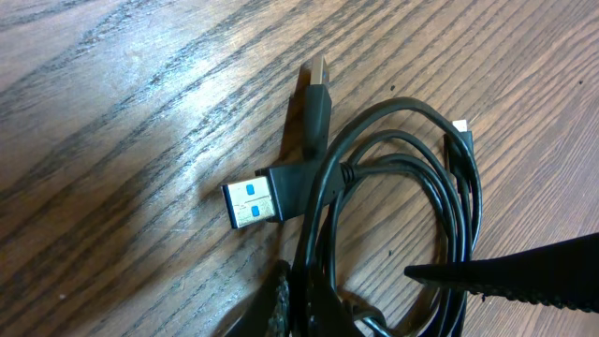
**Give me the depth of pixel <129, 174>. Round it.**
about 0.09 meters

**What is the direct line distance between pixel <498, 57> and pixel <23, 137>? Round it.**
about 0.24 meters

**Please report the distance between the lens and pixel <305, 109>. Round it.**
about 0.11 meters

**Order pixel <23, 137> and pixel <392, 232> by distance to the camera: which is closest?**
pixel <23, 137>

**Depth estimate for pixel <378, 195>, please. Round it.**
about 0.15 meters

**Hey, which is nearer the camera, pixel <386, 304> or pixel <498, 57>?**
pixel <386, 304>

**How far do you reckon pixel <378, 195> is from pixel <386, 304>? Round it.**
about 0.06 meters

